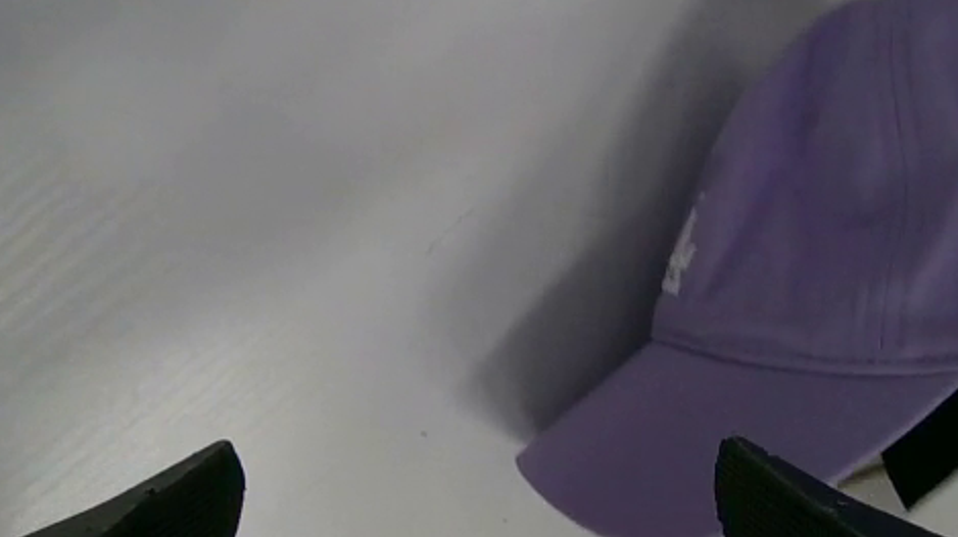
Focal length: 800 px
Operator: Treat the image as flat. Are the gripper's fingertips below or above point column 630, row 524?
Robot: above
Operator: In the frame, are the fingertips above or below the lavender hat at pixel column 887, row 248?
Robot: below
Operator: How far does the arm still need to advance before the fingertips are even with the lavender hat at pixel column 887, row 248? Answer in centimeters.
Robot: 9.5 centimeters
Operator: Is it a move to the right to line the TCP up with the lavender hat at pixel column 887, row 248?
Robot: yes
